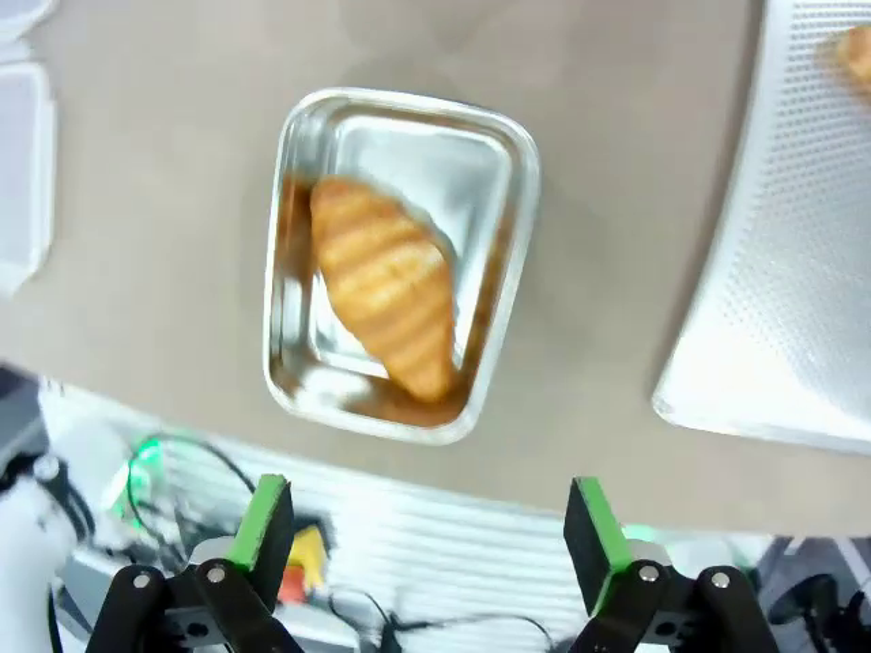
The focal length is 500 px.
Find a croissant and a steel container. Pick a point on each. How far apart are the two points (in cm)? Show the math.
Croissant: pixel (388, 285), depth ≈ 26.2 cm
Steel container: pixel (526, 151), depth ≈ 21.0 cm
Offset across the image ≈ 8.6 cm
Depth offset = 26.2 - 21.0 = 5.2 cm
Straight-line distance = √(offset across the image² + depth offset²) = √(8.6² + 5.2²) = 10.0 cm
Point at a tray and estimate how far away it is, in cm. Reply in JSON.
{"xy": [803, 271], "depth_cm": 27.1}
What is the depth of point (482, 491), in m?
0.373
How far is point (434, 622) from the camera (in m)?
0.672
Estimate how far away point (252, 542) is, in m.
0.104
